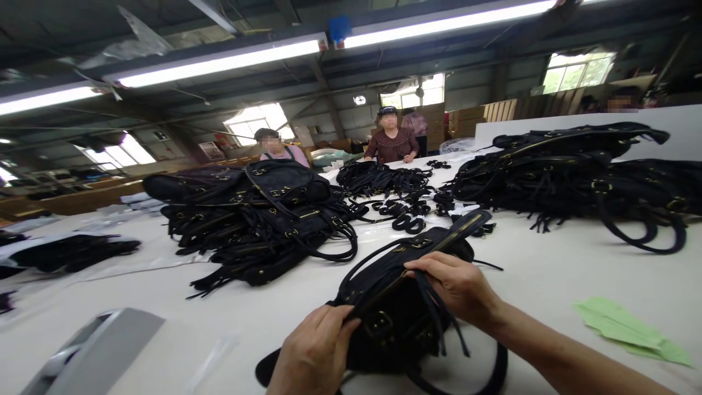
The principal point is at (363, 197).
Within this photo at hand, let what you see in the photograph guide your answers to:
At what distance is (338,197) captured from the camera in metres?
0.759

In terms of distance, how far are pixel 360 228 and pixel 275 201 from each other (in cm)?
32.5

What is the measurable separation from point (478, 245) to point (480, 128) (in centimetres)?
144.6

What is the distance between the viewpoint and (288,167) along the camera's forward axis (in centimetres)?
70.6

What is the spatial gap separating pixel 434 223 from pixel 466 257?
29.7 cm

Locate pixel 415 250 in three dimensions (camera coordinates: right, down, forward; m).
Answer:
(0.096, 0.130, 0.315)

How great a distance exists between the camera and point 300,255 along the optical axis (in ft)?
1.721

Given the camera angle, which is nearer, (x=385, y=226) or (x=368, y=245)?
(x=368, y=245)

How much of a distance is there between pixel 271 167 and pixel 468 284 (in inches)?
29.58

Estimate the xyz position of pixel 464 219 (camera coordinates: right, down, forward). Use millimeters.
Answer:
(202, 57, 342)

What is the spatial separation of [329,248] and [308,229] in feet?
0.347

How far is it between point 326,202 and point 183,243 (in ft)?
2.249

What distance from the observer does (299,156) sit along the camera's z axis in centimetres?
155.1

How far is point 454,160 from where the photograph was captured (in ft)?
4.420

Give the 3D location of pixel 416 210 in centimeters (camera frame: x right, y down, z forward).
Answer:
(20.0, 6.6, 65.2)

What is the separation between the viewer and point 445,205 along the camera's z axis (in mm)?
647

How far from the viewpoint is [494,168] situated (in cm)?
59.2

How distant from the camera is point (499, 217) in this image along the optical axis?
0.588m

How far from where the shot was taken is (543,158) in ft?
1.686
